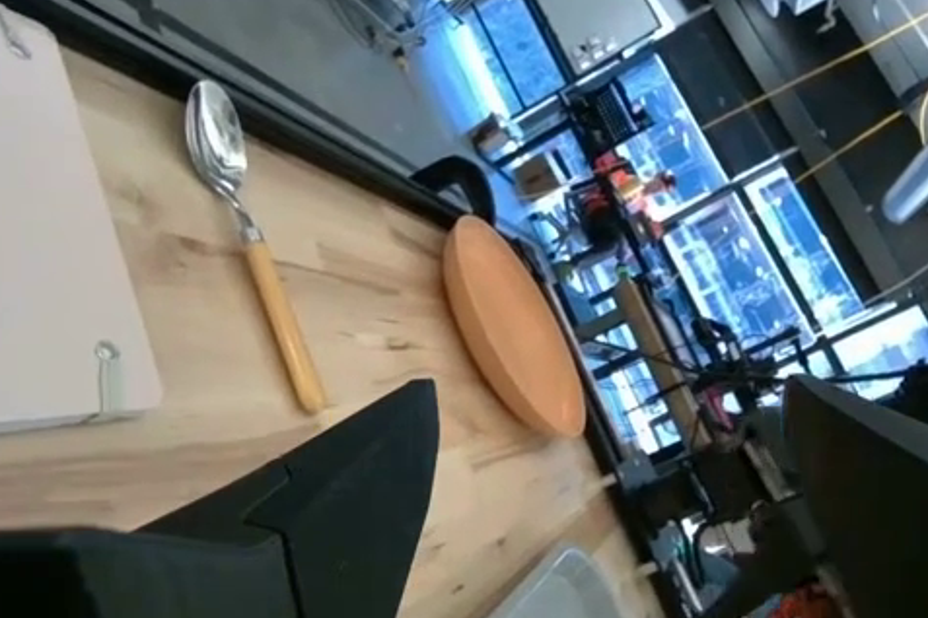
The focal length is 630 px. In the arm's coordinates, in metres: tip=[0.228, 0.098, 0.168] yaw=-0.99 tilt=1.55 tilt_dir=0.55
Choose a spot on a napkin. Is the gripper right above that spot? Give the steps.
Napkin: at (12, 249)
Where the gripper would land: below the image
Offset right in the image ≈ -0.089 m
Offset up in the image ≈ 0.109 m
Image right, in the arm's axes = (cos(yaw), sin(yaw)) = (cos(-0.99), sin(-0.99)) = (0.549, -0.836)
Image up, in the arm's axes = (-sin(yaw), cos(yaw)) = (0.836, 0.549)
Move = offset right × image right + offset up × image up = -0.089 × (0.549, -0.836) + 0.109 × (0.836, 0.549) = (0.042, 0.134) m
New position = tip + move = (0.228, 0.098) + (0.042, 0.134) = (0.270, 0.232) m
Distance to move = √(0.042² + 0.134²) = 0.140 m
Lined up (within 0.02 m)? 0.140 ≥ 0.02, so no
